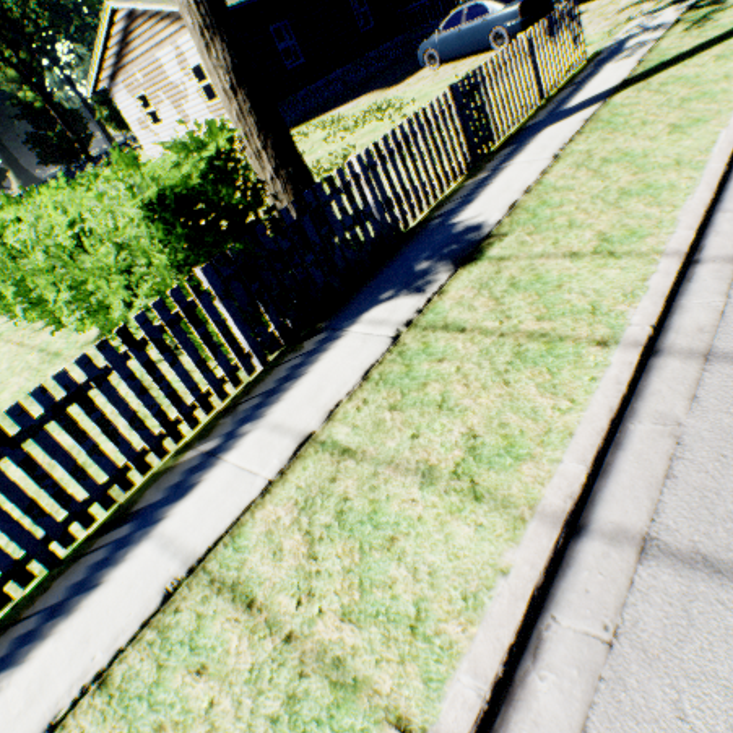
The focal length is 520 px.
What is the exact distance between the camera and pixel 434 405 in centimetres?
396

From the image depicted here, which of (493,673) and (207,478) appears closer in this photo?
(493,673)

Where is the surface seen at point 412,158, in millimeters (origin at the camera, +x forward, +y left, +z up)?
(6927, -632, 2869)

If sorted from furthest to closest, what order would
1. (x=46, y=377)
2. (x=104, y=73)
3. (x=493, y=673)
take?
(x=104, y=73) → (x=46, y=377) → (x=493, y=673)

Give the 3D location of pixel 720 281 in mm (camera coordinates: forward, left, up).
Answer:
(3906, -2732, 658)

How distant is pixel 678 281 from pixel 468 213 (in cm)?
304

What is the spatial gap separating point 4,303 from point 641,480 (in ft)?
39.8

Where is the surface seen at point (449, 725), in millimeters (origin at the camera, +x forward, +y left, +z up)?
(2350, -359, -1528)

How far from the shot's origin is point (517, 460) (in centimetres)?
326

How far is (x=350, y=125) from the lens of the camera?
15074 mm

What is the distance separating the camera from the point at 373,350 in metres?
4.92

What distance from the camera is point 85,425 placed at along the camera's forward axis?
6366 mm

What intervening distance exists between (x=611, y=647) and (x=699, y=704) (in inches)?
14.1

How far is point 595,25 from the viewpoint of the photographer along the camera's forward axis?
43.9ft

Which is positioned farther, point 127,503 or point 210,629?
point 127,503

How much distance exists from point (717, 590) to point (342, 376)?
3.13 metres

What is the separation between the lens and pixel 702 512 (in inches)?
106

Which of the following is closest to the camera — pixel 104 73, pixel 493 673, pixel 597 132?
pixel 493 673

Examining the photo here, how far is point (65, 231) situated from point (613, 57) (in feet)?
33.5

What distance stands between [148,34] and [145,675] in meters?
24.1

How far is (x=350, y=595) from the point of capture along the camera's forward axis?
3025mm

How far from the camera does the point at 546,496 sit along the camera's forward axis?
2987mm
